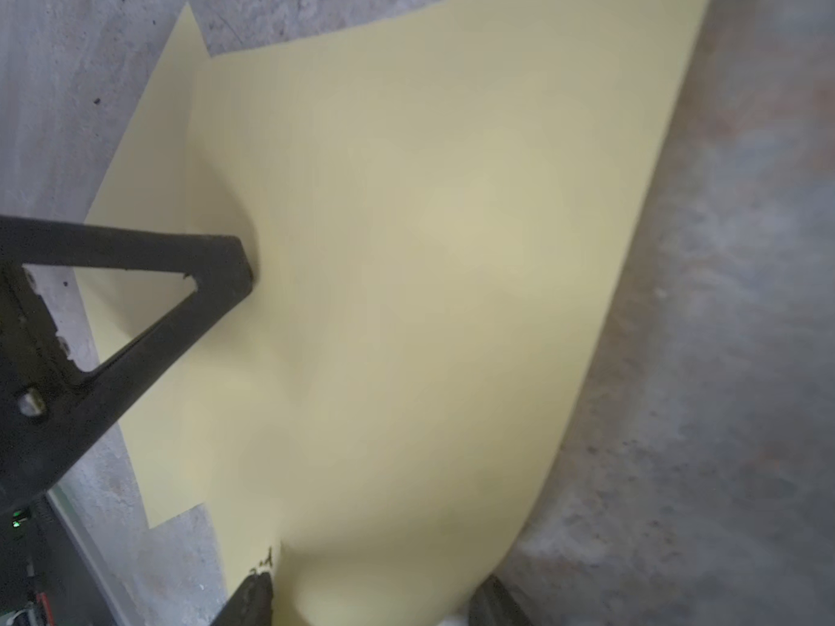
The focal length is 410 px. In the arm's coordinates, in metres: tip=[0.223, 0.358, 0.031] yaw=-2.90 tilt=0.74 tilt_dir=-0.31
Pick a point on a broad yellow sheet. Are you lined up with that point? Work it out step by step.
Broad yellow sheet: pixel (420, 159)
Spot straight below the gripper: (413, 555)
Offset right in the picture ≈ 0.007 m
Offset up in the picture ≈ 0.091 m
Picture right, in the arm's axes = (cos(yaw), sin(yaw)) = (cos(-2.90), sin(-2.90)) = (-0.971, -0.239)
Picture up, in the arm's axes = (-sin(yaw), cos(yaw)) = (0.239, -0.971)
Move = offset right × picture right + offset up × picture up = 0.007 × (-0.971, -0.239) + 0.091 × (0.239, -0.971) = (0.015, -0.090) m
New position = tip + move = (0.223, 0.358) + (0.015, -0.090) = (0.238, 0.268) m
Distance to move = √(0.015² + (-0.090)²) = 0.091 m
Lined up (within 0.02 m)? 0.091 ≥ 0.02, so no
